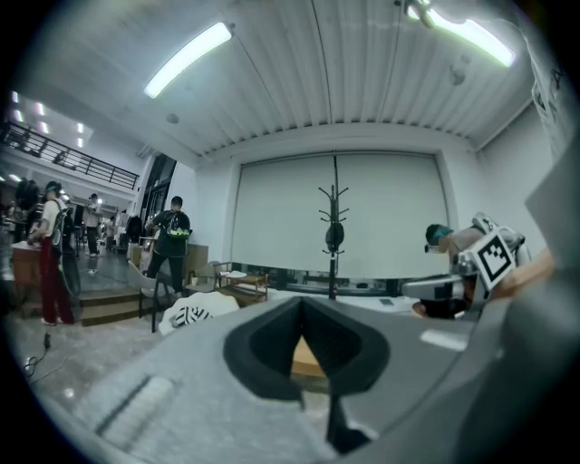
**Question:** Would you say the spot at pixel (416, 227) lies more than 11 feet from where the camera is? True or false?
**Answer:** False

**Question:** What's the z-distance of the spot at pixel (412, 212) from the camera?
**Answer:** 5.2 feet

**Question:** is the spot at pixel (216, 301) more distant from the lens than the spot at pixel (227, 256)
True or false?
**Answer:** False

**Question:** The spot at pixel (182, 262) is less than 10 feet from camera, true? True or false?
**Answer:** True

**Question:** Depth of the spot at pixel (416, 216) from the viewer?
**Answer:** 5.1 feet

